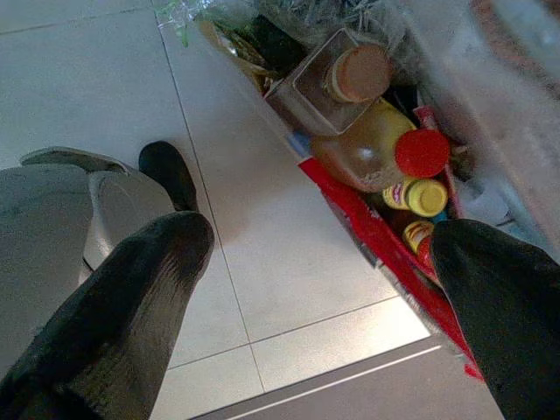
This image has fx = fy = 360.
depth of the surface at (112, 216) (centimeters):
22
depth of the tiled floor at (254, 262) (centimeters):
68
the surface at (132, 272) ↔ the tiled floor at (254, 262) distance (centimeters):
62
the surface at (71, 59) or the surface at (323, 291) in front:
surface at (71, 59)
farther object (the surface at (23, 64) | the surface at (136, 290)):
surface at (23, 64)
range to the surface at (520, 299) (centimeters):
7
